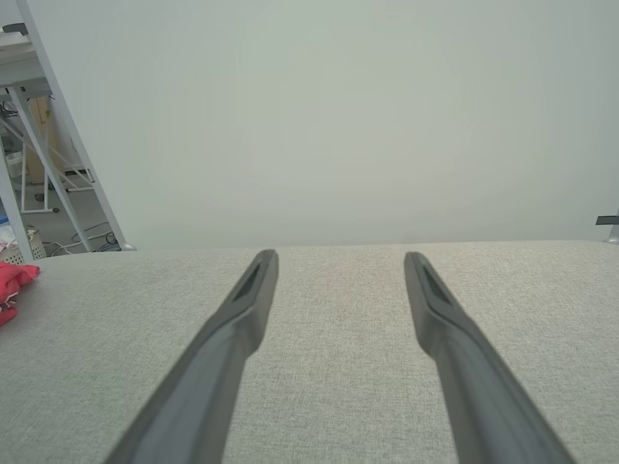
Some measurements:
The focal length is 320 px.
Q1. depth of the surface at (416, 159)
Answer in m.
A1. About 0.625 m

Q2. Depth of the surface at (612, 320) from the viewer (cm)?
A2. About 28.1 cm

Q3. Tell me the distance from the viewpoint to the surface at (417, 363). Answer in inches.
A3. About 10.5 in

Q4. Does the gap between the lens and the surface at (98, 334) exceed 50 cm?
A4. Nope

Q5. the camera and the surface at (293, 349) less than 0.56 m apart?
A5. Yep

